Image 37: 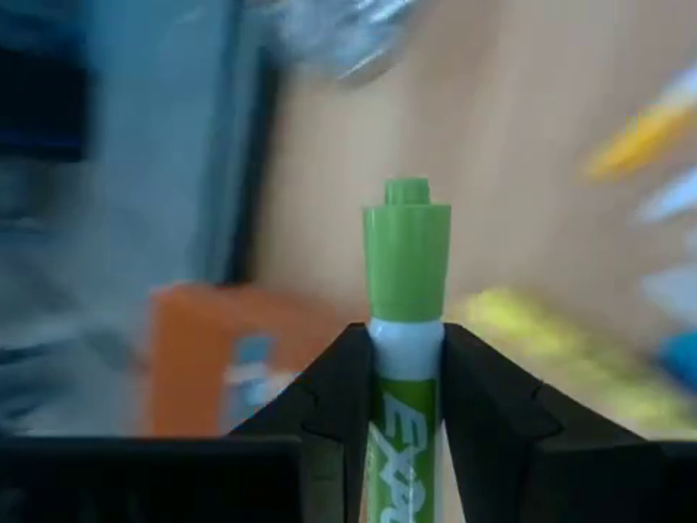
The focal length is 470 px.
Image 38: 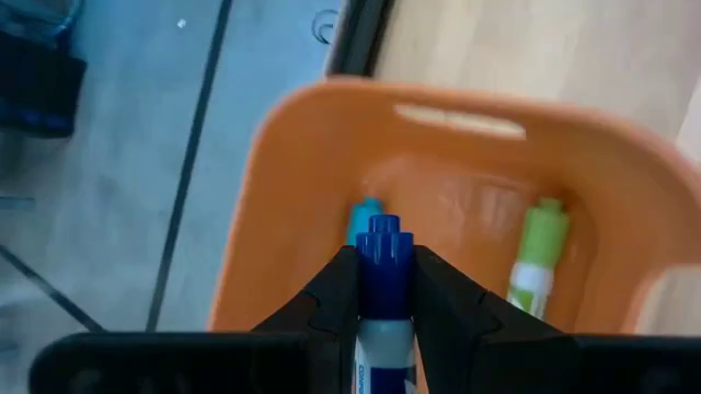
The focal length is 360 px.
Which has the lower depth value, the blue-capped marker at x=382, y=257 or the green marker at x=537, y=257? The blue-capped marker is closer to the camera.
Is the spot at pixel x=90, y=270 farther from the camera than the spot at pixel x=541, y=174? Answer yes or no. Yes.
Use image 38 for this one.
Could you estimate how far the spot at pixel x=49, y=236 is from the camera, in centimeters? Roughly 202.5cm.
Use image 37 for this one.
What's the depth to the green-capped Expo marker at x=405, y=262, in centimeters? Roughly 8.8cm from the viewpoint.
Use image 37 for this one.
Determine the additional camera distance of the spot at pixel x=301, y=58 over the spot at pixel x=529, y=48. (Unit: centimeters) Close to 5.8cm.
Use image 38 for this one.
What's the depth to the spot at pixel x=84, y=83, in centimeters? Its depth is about 200.1cm.
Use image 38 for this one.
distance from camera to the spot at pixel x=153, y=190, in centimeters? It's about 160.9cm away.
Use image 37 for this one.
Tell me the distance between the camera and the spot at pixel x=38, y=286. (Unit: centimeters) I'd estimate 282.3cm.
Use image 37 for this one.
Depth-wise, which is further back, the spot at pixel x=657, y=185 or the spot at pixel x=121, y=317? The spot at pixel x=121, y=317, by depth.
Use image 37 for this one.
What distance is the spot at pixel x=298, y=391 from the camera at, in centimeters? About 7.2cm from the camera.
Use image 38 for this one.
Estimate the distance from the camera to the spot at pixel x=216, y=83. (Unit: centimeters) 147.8cm from the camera.
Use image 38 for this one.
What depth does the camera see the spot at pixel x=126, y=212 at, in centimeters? Estimated at 169.8cm.
